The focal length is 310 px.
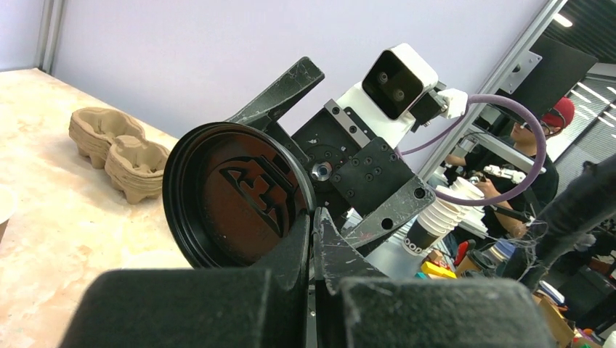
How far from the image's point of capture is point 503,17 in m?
0.73

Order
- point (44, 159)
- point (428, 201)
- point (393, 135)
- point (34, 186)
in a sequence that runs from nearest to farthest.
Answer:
point (428, 201) < point (393, 135) < point (34, 186) < point (44, 159)

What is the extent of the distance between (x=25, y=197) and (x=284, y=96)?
47.2 centimetres

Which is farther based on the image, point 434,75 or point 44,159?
point 44,159

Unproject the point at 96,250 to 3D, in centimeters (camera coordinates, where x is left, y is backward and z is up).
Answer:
(31.0, -44.4, -10.9)

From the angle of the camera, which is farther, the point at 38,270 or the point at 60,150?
the point at 60,150

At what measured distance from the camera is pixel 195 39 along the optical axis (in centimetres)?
77.6

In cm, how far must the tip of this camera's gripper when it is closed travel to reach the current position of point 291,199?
1.4

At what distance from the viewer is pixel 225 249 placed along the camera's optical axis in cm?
17.5

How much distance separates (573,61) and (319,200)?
0.90 meters

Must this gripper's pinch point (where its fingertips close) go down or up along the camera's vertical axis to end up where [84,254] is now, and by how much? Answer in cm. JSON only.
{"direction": "down", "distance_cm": 9.3}

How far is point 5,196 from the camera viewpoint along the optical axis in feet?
1.17

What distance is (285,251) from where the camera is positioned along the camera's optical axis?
0.310 feet

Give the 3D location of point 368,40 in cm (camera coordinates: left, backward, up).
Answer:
(-13.5, -76.2, 32.5)

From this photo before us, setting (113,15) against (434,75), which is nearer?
(434,75)

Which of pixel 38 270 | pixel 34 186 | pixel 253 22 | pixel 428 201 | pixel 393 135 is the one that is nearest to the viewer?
pixel 428 201

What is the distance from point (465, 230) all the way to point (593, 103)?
11.540 ft

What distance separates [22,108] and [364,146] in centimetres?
72.3

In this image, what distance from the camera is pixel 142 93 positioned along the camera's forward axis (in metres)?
0.84

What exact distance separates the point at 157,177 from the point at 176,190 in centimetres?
40.4

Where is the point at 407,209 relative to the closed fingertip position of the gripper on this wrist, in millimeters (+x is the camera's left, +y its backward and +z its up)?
(-64, -64, -5)

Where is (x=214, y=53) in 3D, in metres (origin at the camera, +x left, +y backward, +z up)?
(0.248, -0.788, 0.305)

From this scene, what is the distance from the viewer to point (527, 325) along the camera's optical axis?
0.03 metres

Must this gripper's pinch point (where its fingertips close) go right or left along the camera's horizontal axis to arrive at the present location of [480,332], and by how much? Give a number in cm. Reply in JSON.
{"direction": "right", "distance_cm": 1.6}

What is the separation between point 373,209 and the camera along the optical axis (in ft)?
0.76

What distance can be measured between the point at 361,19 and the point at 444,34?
8.07 inches

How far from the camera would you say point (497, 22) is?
73.2 cm
